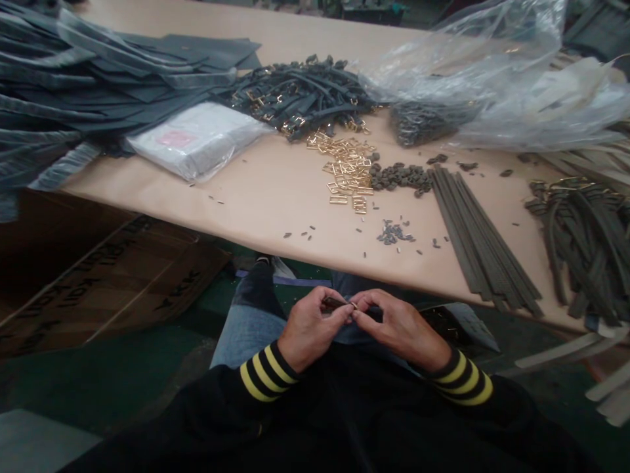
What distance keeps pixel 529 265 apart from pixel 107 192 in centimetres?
68.1

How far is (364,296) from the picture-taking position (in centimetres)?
27.1

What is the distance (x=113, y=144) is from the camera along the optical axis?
39.8cm

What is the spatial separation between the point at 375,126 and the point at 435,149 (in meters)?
0.155

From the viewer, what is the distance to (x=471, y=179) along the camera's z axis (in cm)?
39.8

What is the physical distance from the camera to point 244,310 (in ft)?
1.653

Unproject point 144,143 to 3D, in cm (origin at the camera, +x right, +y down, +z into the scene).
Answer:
(-29.8, -21.5, 36.8)

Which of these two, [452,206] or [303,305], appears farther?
[452,206]

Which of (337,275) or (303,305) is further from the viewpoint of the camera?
(337,275)

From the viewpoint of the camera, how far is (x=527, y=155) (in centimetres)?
44.1

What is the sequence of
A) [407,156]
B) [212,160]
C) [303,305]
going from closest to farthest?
1. [303,305]
2. [212,160]
3. [407,156]

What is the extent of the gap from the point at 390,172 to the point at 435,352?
0.357 metres

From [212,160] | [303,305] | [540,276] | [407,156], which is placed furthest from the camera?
[407,156]

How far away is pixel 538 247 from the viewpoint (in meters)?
0.322

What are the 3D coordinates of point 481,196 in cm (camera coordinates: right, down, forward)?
(29.8, -9.4, 37.5)

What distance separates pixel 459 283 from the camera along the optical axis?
0.936 ft

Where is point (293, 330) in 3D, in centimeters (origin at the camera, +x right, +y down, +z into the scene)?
(-2.3, 13.2, 21.5)

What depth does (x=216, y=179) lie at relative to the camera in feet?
1.246

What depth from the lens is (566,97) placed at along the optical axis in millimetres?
352

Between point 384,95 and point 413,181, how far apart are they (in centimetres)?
30.0

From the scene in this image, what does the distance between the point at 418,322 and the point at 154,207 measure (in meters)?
0.435

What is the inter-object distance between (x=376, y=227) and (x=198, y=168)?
13.19 inches
